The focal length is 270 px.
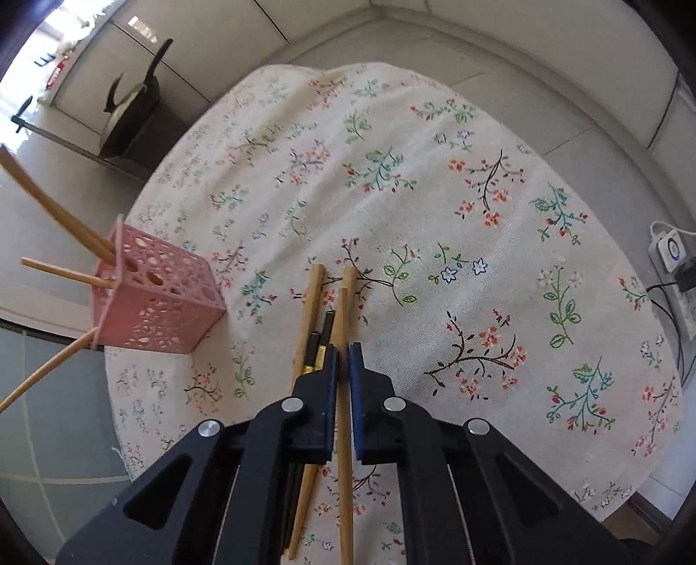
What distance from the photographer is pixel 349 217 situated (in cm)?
17.8

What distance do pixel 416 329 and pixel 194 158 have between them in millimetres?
355

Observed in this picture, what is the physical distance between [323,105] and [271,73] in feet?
0.55

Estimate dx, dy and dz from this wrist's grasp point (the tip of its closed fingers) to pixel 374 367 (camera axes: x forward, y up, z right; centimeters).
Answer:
(1.9, -0.9, 1.6)

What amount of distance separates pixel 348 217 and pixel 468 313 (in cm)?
10.0

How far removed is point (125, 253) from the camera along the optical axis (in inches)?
5.37

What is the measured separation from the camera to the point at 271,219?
8.25 inches

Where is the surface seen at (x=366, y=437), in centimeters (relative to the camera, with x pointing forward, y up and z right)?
(6.5, -4.1, 0.6)

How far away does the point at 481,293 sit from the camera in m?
0.13

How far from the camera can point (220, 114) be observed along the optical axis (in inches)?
12.12

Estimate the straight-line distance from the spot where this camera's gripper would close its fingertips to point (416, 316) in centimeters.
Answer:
4.7

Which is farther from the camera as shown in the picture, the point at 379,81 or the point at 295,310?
the point at 379,81

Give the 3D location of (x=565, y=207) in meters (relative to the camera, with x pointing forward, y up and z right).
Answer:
(0.118, 0.050, 0.138)

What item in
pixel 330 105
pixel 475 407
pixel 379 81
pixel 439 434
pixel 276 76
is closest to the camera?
pixel 439 434

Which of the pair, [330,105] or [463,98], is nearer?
[463,98]

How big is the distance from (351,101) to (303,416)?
0.26 metres

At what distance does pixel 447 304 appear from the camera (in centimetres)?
14.0

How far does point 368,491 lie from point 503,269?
15.4 cm

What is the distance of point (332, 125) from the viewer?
0.21 m

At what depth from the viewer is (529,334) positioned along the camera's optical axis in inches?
4.62

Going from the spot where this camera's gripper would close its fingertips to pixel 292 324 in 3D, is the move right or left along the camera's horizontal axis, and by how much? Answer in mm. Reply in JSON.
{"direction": "left", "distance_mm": 35}

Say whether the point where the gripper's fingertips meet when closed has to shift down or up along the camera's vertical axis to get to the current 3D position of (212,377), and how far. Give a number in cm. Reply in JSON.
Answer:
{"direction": "down", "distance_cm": 4.0}

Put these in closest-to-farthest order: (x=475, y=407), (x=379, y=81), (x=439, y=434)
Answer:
1. (x=439, y=434)
2. (x=475, y=407)
3. (x=379, y=81)

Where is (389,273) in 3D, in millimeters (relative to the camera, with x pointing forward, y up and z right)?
(159, 9, 27)

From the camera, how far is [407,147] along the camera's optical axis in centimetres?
17.4

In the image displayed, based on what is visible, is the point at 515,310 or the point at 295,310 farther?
the point at 295,310

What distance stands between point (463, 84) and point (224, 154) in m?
0.59
